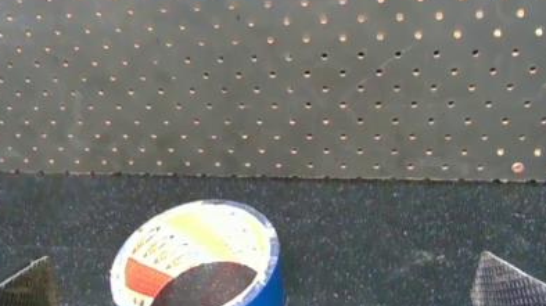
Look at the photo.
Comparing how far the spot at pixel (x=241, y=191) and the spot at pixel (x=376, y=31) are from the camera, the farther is the spot at pixel (x=241, y=191).
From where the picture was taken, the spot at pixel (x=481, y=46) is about 0.302 metres away.
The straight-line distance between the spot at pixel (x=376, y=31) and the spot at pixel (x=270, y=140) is 0.116 metres.
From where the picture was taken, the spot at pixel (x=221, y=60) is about 0.333 metres away.
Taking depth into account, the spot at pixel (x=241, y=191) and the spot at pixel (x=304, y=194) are 0.050 metres apart.
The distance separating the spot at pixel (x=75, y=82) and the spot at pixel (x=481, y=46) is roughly 0.306 metres.
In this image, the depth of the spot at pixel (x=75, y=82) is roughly 0.361 metres.
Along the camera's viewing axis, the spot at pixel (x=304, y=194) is 0.356 metres out.
